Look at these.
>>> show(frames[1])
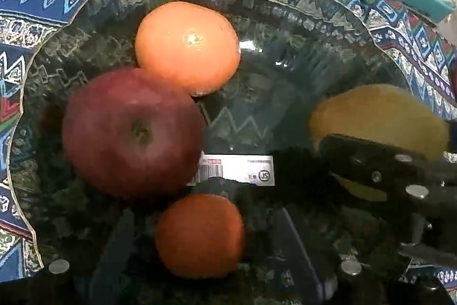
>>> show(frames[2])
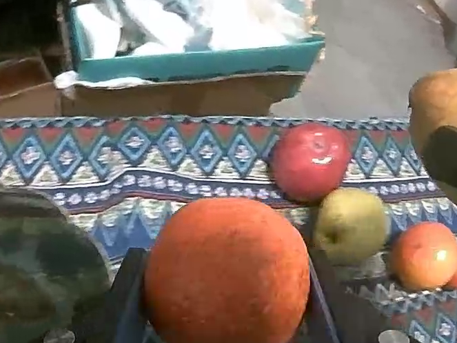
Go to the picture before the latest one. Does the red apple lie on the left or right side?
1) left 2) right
1

